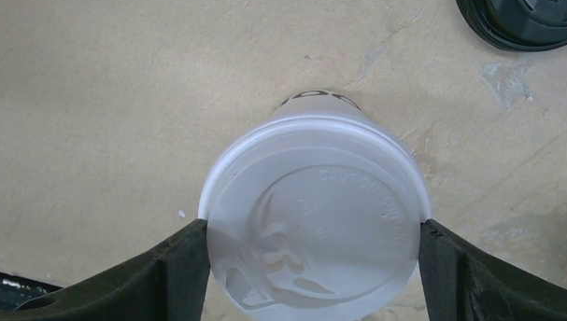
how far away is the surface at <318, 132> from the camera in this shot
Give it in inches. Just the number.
5.3
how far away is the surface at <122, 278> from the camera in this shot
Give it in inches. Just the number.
3.6
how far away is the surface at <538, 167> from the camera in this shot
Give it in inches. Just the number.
9.7
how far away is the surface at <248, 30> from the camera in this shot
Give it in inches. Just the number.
9.4
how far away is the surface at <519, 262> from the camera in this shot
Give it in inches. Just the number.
10.8
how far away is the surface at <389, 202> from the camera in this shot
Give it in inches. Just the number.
5.3
